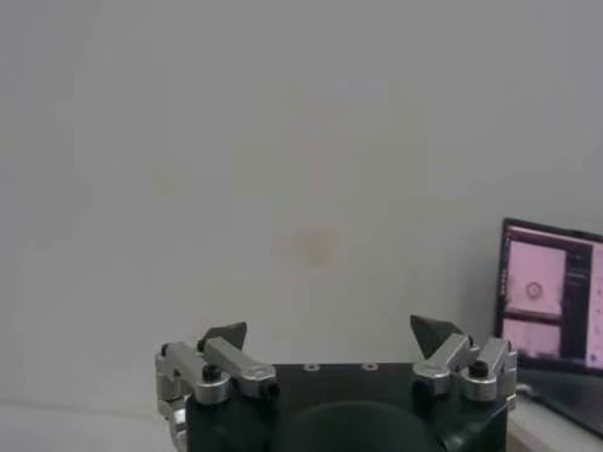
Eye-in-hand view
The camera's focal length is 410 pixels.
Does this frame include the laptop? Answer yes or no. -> Yes.
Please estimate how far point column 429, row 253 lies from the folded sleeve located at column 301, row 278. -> I can't answer that: there isn't a folded sleeve in the photo.
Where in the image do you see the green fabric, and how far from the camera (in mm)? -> I can't tell, because I don't see any green fabric.
